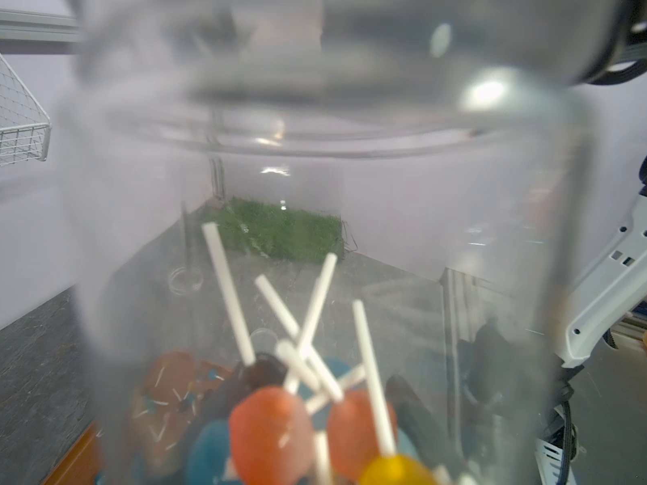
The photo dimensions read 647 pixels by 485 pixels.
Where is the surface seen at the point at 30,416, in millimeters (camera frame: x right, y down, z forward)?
(-374, 208, 324)

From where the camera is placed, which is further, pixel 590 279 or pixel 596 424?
pixel 596 424

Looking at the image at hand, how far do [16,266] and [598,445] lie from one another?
951mm

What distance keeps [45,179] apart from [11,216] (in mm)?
73

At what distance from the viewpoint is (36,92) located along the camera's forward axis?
39.0 centimetres

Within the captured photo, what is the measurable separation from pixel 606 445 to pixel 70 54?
3.304 ft

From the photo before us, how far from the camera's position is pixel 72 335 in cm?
41.6

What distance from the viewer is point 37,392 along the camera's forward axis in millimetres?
346

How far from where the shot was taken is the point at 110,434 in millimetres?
332

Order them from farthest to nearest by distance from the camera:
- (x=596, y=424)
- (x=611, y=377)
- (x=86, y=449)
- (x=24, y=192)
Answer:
(x=611, y=377), (x=596, y=424), (x=24, y=192), (x=86, y=449)

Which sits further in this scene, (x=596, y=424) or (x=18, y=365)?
(x=596, y=424)

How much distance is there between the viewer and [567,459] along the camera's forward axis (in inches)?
15.66

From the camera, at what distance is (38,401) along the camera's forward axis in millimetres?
338

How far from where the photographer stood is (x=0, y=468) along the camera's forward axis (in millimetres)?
283

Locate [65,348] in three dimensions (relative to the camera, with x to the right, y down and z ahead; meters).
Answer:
(-0.402, 0.155, 0.398)

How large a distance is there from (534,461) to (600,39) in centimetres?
47.7

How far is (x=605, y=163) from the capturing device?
0.558 metres

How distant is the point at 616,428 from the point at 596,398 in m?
0.046

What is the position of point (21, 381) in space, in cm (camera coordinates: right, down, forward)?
(-42.1, 18.1, 35.3)

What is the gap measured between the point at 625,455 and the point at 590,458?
0.060m

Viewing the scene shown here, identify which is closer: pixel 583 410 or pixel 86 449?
pixel 86 449

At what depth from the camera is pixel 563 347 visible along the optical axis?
1.075ft

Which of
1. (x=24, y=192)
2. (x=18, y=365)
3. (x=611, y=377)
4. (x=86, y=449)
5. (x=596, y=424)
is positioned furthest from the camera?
(x=611, y=377)
